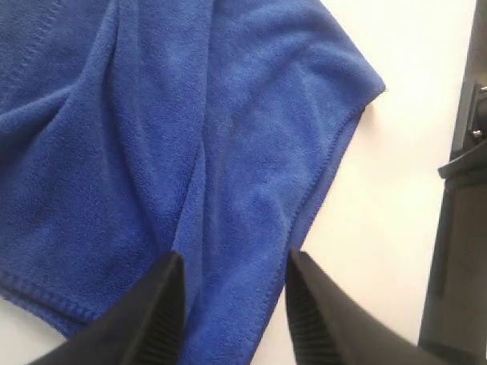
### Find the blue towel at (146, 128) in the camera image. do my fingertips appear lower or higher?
lower

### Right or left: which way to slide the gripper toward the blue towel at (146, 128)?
left

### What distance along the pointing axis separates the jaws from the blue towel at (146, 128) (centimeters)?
~12.7 centimeters

